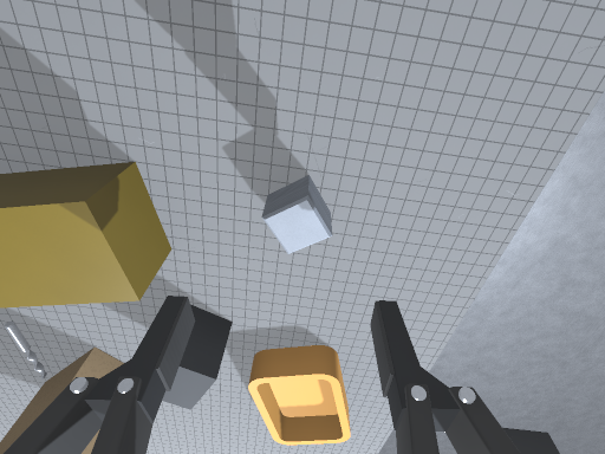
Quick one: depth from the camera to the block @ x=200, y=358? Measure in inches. 8.0 inches
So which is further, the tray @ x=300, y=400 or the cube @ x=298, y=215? the tray
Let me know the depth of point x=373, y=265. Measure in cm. 20.2 centimeters
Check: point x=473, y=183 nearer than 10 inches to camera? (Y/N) Y
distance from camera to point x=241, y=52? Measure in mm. 138 millimeters
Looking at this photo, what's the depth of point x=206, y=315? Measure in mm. 228 millimeters
